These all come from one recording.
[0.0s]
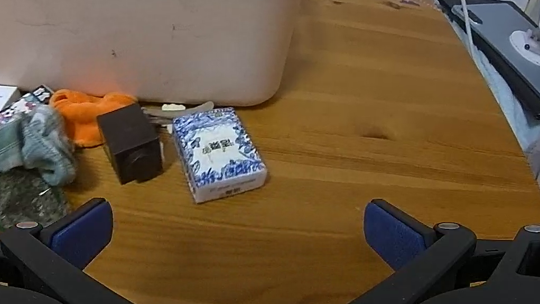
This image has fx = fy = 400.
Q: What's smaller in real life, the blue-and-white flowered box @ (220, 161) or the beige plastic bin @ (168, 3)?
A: the blue-and-white flowered box
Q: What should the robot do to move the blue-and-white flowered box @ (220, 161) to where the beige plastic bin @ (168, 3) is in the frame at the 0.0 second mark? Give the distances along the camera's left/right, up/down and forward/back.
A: left: 0.034 meters, then up: 0.100 meters, then back: 0.010 meters
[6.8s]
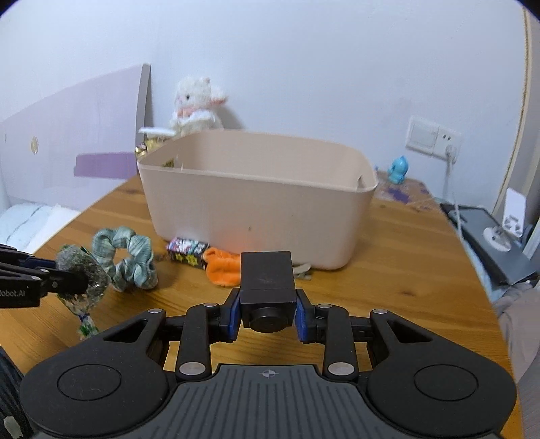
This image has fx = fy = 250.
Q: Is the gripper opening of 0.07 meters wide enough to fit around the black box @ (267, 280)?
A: yes
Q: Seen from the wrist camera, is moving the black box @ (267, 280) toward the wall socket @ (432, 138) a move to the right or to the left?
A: right
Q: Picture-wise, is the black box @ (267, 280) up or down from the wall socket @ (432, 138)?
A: down
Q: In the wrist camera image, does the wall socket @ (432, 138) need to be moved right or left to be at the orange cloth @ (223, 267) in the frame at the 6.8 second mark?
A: left
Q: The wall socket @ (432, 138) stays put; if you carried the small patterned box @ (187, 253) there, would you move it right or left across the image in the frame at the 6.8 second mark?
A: right
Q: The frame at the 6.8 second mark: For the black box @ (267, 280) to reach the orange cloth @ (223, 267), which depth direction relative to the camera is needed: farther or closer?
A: farther
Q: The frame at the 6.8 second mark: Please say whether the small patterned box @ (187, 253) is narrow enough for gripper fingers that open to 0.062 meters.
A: yes
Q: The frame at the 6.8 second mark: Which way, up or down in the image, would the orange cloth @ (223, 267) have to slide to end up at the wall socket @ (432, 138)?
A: up
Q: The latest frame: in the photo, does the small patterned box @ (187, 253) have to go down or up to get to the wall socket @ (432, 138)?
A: up
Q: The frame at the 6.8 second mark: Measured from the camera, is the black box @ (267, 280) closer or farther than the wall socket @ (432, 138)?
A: closer
